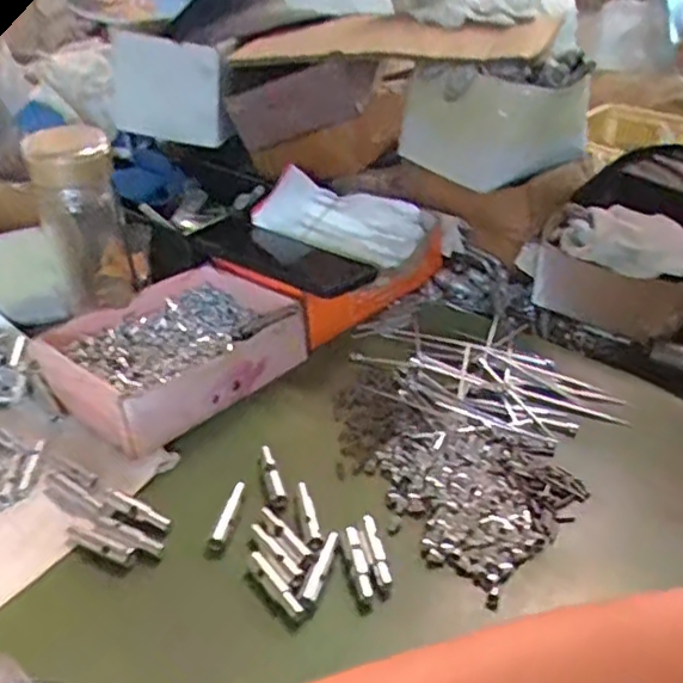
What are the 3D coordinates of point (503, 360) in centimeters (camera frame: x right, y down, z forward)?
(13.1, 1.5, 57.9)

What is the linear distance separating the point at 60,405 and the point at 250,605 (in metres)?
0.247

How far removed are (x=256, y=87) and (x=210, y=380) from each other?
0.325m

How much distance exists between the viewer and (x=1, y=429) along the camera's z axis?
0.540m

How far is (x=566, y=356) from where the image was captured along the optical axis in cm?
59.4

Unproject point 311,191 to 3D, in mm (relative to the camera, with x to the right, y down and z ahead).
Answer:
(-31, -151, 718)

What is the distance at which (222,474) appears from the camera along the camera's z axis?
0.501 metres

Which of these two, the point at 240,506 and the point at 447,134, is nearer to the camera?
the point at 240,506

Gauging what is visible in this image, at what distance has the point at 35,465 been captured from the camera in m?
0.504

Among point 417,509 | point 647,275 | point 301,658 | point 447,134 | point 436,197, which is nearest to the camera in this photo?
point 301,658

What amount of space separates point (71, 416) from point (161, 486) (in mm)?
112

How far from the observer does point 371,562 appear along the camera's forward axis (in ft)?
1.405

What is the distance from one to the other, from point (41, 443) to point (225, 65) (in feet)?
1.324

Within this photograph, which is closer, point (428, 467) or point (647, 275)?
point (428, 467)

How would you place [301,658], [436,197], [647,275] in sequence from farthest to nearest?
[436,197], [647,275], [301,658]

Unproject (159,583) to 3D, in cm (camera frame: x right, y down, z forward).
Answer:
(-11.0, 14.7, 43.2)

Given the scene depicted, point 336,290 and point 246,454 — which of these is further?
point 336,290

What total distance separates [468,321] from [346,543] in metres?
0.275

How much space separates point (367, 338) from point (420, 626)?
0.286 m

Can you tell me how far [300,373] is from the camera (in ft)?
1.944

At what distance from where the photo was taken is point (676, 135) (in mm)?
1784

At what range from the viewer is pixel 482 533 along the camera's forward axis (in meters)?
0.448

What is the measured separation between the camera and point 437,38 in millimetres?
661
